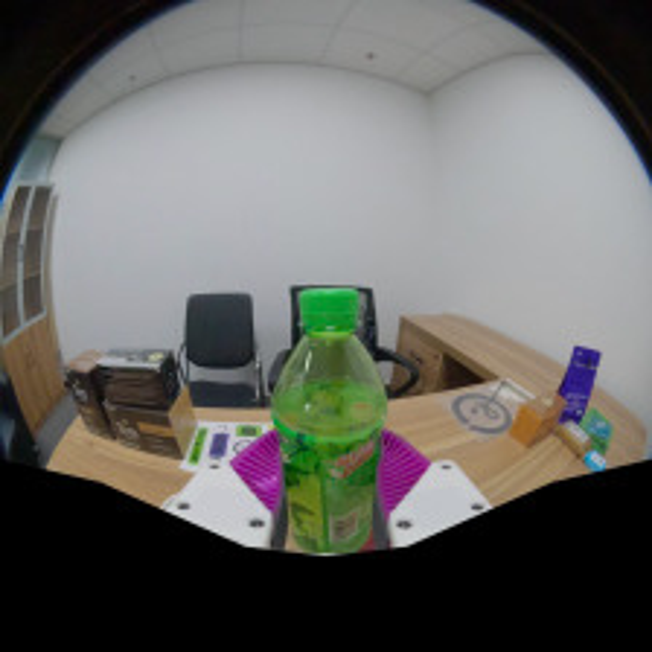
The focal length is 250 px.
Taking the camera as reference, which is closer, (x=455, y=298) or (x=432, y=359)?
(x=432, y=359)

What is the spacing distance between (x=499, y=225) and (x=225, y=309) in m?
1.528

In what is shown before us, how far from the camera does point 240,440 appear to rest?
15.44 inches

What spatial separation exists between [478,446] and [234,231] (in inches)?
59.53

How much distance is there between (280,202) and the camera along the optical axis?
1.371m

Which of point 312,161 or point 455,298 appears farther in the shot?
point 455,298

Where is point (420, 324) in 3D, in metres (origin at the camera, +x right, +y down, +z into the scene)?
(0.458, 0.000, 1.198)

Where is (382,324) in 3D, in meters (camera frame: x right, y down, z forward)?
(0.379, 0.000, 1.726)

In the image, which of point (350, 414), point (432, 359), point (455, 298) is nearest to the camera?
point (350, 414)

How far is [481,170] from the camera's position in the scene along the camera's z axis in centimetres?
108.1

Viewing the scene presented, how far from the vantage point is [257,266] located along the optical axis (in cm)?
145.2

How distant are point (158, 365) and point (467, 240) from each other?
1629 millimetres

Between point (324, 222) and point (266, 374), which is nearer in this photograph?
point (324, 222)

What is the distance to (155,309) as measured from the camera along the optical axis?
137.4cm

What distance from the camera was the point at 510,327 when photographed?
1.048 meters

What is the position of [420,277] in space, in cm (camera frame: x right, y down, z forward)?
(65.5, -32.8, 169.1)

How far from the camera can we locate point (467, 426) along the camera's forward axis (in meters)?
0.434

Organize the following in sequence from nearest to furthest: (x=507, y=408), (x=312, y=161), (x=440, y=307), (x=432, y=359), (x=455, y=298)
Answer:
(x=507, y=408) < (x=432, y=359) < (x=312, y=161) < (x=455, y=298) < (x=440, y=307)

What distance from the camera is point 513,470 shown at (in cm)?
28.8

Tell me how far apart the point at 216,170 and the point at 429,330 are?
4.904 feet

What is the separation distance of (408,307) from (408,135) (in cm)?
129.2

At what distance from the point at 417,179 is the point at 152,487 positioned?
198.1 centimetres

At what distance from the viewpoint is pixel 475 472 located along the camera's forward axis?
30.9 cm
